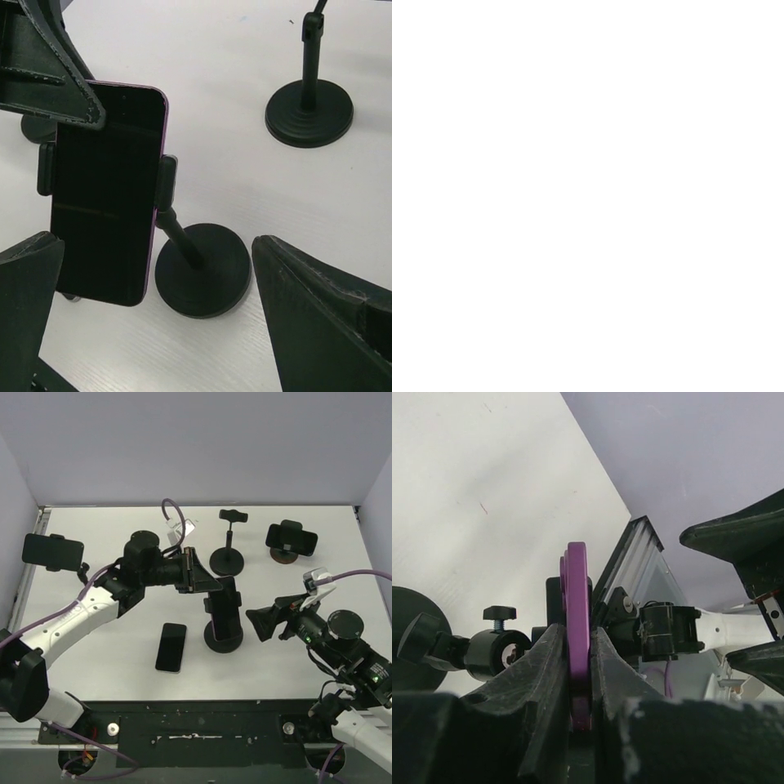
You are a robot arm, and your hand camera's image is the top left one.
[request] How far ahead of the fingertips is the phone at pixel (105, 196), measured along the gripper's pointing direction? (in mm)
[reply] 65 mm
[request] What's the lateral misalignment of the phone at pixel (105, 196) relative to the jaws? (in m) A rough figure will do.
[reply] left 0.03 m
